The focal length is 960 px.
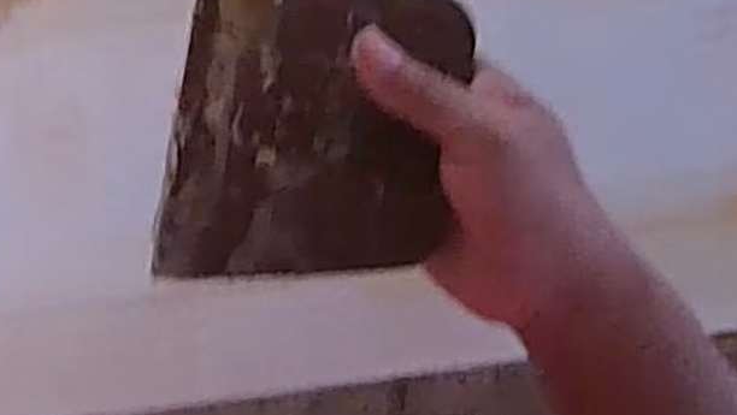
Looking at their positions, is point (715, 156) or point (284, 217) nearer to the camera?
point (284, 217)

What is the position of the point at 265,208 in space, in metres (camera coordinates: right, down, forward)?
(-0.041, 0.000, 0.381)

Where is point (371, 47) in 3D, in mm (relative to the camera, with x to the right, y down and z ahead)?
(1, -62, 372)

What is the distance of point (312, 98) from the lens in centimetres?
38.3

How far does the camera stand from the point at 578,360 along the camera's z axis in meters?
0.40

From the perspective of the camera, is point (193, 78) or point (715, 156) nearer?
point (193, 78)

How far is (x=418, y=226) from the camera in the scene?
0.39 metres

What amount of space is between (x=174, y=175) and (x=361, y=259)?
0.08 m

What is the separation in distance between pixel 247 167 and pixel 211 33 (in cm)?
5.6

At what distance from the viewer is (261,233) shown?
0.38m

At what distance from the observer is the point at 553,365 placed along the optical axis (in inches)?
15.99

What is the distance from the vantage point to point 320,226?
38.5 centimetres

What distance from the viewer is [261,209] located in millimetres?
381

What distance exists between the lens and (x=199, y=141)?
37.6 centimetres

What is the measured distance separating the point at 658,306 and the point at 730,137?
1.302ft

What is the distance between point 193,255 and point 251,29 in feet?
0.30

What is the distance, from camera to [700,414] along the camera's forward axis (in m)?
0.40

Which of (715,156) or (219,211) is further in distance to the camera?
(715,156)

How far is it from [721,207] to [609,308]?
393mm

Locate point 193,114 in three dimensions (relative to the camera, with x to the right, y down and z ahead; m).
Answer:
(-0.070, -0.037, 0.377)
